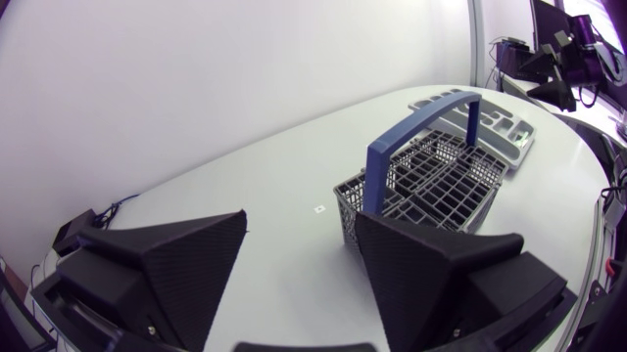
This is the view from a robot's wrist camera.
Question: Give me the difference in range between the point at 330,35 and the point at 308,322, the first being farther. [millimetres]
Answer: 423

Question: In this image, which is closer: the basket at pixel 430,181 or the point at 212,66?
Answer: basket at pixel 430,181

Question: depth from camera for the point at 394,184
[millimetres]
Answer: 256

Question: what's the real distance the basket at pixel 430,181 to the point at 330,35
[millimetres]
Answer: 614

Question: From the point at 444,139, how far is the point at 308,322? [millimetres]
Answer: 332

Question: what depth is the point at 444,139 at
[millimetres]
Answer: 299

